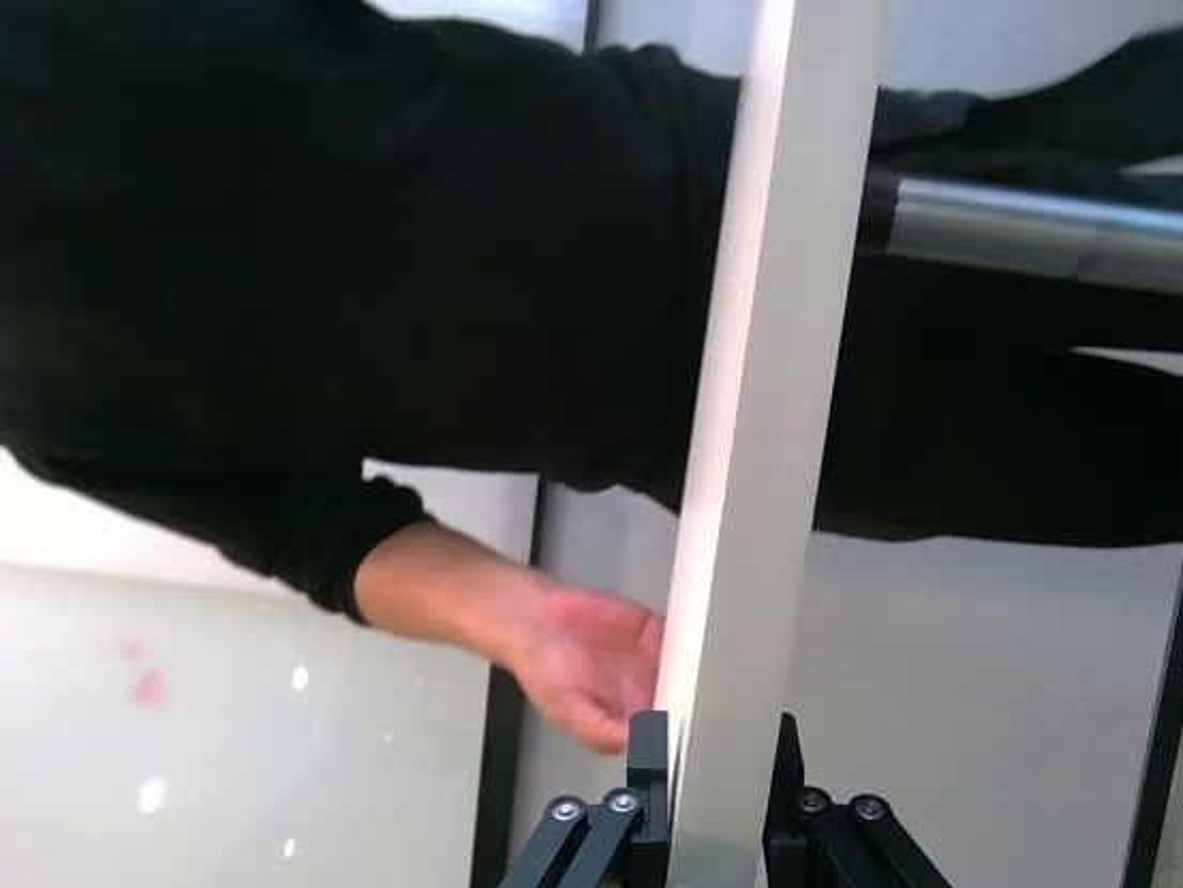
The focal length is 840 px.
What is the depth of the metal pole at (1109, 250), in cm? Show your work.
True size ≈ 2.8 cm
Edge pixels: (1105, 282), (1116, 204)
Size in pixels = √((1116 - 1105)² + (282 - 204)²) = 79 px
Depth = focal length · true size / size in pixels = 840 · 2.8 / 79 = 29.8 cm
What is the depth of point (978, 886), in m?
1.314
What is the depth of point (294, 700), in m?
1.240
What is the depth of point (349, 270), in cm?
53.3
